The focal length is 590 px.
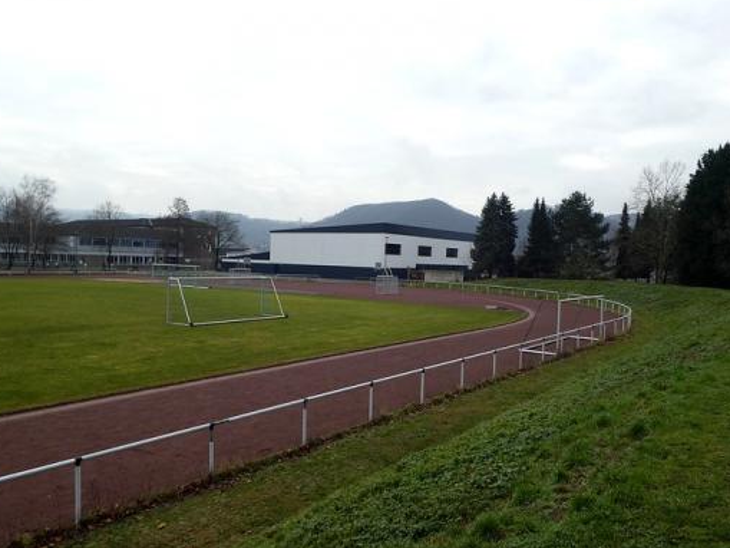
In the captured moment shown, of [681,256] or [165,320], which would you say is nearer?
[165,320]

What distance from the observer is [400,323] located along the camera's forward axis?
3224cm

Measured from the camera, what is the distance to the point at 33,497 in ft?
30.5

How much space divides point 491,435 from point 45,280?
2524 inches

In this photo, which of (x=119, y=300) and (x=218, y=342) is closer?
(x=218, y=342)

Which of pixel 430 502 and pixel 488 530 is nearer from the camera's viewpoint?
pixel 488 530

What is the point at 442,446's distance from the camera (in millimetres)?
9929

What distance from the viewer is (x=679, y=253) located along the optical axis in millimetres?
53414

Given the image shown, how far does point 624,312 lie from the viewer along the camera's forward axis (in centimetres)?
3768

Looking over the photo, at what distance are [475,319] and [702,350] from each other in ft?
64.7

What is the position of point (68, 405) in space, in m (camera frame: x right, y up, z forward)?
(-7.40, -3.29, 14.94)

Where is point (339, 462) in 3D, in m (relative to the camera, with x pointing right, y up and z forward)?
(-0.46, -3.40, 10.58)

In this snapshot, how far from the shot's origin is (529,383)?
17.1 m

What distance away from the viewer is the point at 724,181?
170ft

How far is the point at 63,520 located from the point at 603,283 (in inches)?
2123

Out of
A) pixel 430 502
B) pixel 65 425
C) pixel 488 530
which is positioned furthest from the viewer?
pixel 65 425

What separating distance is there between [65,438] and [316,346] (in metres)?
12.4

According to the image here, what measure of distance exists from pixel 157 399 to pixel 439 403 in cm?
740

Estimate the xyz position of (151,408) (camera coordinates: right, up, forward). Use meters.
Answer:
(-5.30, -3.34, 14.78)

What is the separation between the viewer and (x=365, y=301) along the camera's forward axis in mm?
46169

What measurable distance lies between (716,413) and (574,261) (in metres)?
63.1

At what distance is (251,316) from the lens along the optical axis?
35056 millimetres

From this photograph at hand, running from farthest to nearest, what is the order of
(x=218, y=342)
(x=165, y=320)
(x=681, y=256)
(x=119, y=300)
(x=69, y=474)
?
(x=681, y=256)
(x=119, y=300)
(x=165, y=320)
(x=218, y=342)
(x=69, y=474)
